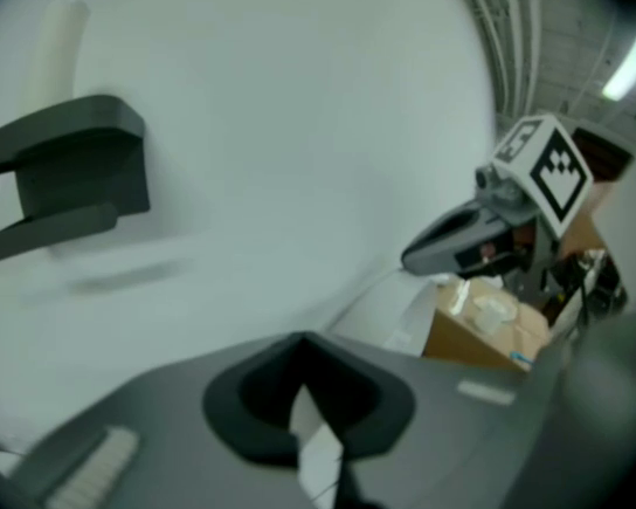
What's the as-the-crow-flies distance from point (182, 110) to point (207, 155)?
A: 2.7 cm B: 5.5 cm C: 0.7 cm D: 1.3 cm
B
Which of these is closer to the viewer: point (419, 208) or point (182, 110)?
A: point (182, 110) B: point (419, 208)
A
between point (274, 104) and point (291, 227) which is further from camera
A: point (274, 104) B: point (291, 227)
B
For this image, determine the depth of point (288, 108).
A: 10.0 cm B: 18.0 cm
B
For this image, determine the depth of point (207, 155).
A: 15.3 cm B: 22.3 cm
A
If you measured straight from point (274, 104) to point (291, 227) with a ruler, what would you get?
A: 17.3 cm B: 33.0 cm
A
How far away from the viewer does point (163, 215) sit?
A: 24.2 cm B: 9.2 cm C: 14.9 cm
C
Please compute the straight-line distance between point (163, 215) and point (288, 108).
A: 60.5 cm B: 20.0 cm C: 34.8 cm
B
